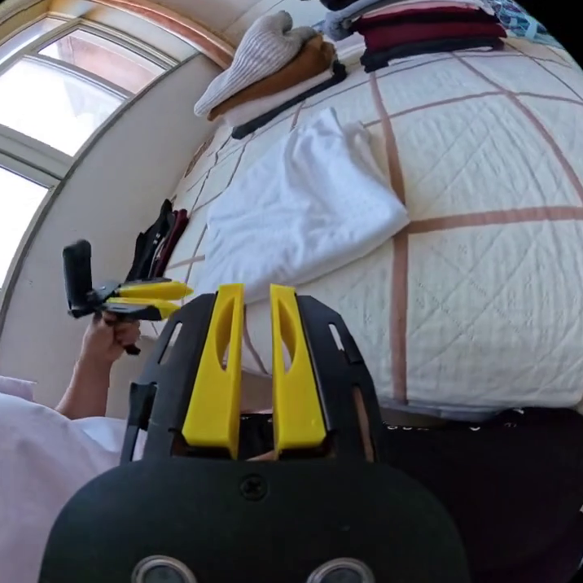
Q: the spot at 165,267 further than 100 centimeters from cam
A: no
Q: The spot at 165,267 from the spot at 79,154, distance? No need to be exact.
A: A string stretched from the spot at 165,267 to the spot at 79,154 would measure 93 centimeters.
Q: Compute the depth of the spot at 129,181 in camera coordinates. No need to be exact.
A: From where the picture was taken, the spot at 129,181 is about 89 centimeters away.
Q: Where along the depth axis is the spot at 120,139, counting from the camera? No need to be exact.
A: The range from the camera to the spot at 120,139 is 84 centimeters.
